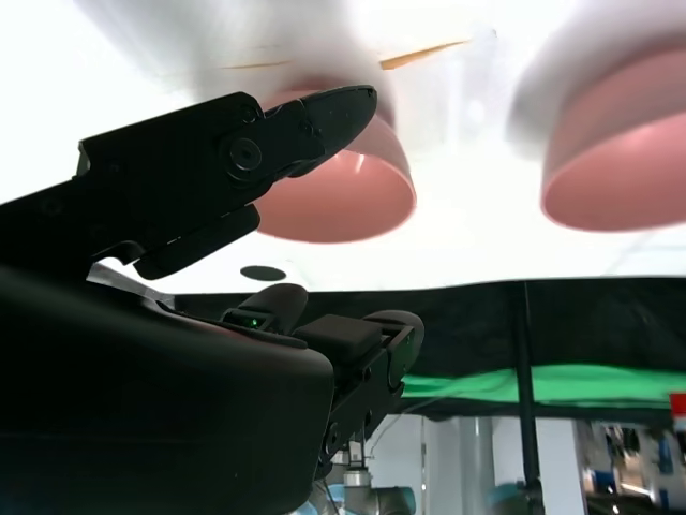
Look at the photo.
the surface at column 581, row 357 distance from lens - 72.0 cm
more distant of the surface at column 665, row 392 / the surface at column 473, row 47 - the surface at column 665, row 392
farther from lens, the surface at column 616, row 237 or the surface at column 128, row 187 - the surface at column 616, row 237
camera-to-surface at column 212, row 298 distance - 99.1 cm
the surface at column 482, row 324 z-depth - 80.7 cm
